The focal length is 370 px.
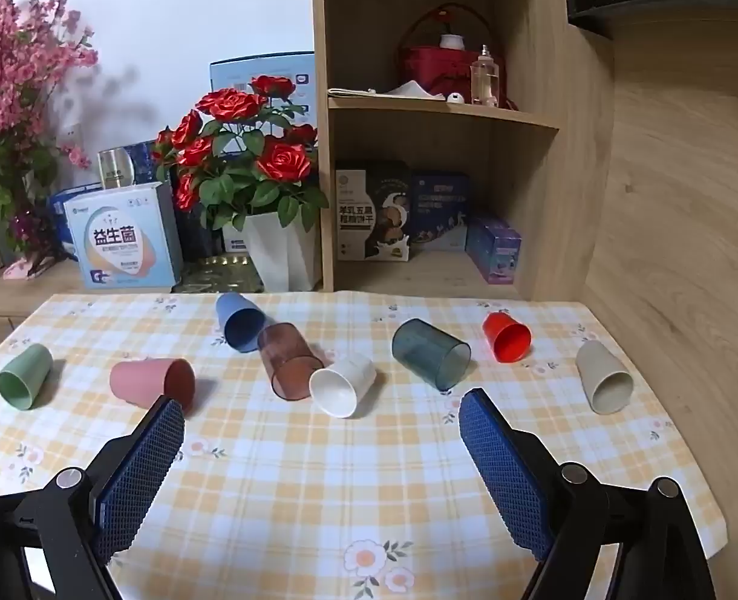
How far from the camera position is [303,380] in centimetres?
44.6

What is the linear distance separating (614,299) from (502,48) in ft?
1.983

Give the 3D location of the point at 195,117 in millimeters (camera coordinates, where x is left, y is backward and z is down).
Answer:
(281, -522, -309)

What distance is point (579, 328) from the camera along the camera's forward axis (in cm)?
62.6

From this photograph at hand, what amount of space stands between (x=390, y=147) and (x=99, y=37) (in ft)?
3.029

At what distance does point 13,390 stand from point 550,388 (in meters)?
0.806

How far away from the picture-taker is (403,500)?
1.106ft

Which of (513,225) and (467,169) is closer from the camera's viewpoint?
(513,225)

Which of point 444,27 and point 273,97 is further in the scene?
point 444,27

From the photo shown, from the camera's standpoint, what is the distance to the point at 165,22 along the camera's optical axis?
2.245ft

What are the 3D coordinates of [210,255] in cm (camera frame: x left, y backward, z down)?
(40.6, -89.8, -11.6)

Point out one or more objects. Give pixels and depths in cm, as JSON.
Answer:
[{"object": "shelf", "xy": [446, 107], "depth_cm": 53.3}, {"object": "white cup", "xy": [343, 383], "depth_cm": 43.8}, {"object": "pink cup", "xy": [152, 380], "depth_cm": 37.7}, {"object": "brown cup", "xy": [288, 362], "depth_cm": 42.6}]

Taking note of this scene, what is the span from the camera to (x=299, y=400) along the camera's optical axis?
18.00 inches

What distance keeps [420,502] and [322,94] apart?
0.564 m

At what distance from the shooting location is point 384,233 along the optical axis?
85.8cm

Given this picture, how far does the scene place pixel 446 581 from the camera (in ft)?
0.838

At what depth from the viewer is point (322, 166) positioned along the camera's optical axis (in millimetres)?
573

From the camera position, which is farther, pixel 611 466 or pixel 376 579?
pixel 611 466
